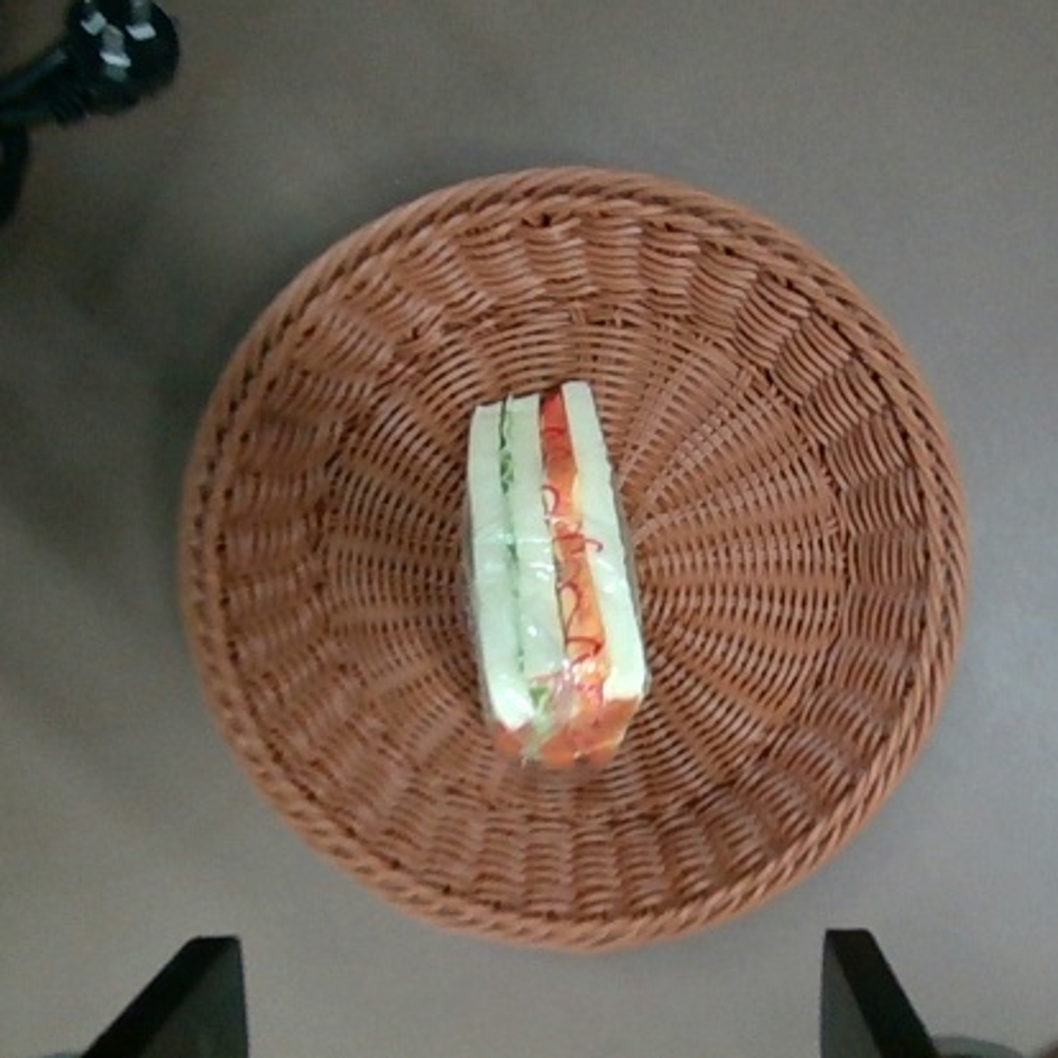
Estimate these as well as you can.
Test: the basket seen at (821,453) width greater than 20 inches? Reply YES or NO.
NO.
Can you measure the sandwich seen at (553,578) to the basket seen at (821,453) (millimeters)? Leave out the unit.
142
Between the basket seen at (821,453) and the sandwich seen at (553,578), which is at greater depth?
basket
